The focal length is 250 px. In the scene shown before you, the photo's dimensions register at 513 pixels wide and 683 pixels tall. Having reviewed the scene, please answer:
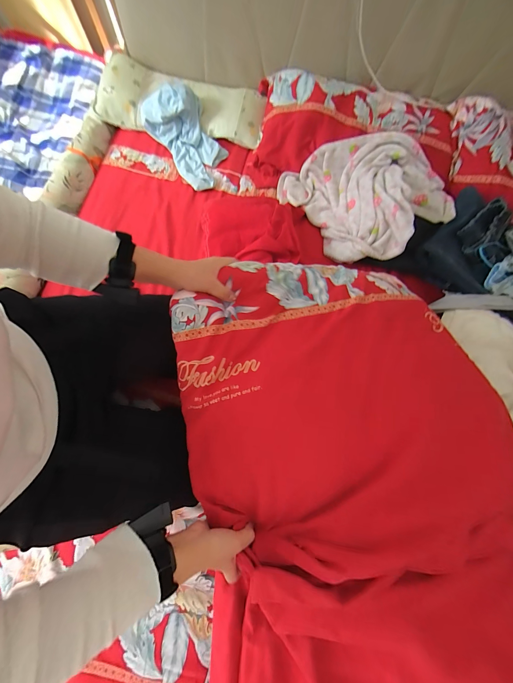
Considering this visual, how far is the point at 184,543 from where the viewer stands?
348 millimetres

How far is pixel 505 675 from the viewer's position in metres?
0.353

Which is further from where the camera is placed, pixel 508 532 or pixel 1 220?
pixel 508 532

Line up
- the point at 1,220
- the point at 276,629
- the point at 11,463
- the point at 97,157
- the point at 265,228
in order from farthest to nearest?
the point at 97,157
the point at 265,228
the point at 276,629
the point at 11,463
the point at 1,220

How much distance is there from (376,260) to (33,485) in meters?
0.858

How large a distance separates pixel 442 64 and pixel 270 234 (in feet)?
2.521

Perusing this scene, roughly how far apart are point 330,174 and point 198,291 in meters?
0.627

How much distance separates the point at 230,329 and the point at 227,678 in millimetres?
556

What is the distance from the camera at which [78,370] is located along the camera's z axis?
17.09 inches

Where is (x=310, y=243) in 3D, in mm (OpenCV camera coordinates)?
(167, -305, 774)

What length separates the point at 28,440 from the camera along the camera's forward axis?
0.329 meters

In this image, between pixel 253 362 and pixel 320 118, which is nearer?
pixel 253 362

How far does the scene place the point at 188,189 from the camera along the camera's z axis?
31.52 inches

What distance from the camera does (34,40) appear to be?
94.6 cm

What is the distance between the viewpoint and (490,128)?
66.7 centimetres

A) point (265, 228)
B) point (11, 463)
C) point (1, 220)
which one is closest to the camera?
point (1, 220)

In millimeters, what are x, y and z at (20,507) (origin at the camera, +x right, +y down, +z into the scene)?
(-337, 238, 356)

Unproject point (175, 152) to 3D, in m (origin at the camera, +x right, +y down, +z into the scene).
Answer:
(-0.270, -0.632, 0.834)

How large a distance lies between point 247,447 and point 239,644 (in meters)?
0.313

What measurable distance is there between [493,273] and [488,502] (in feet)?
1.722

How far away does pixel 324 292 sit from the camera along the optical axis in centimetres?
51.7

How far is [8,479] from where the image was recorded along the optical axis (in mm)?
318

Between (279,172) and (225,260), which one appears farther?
(279,172)
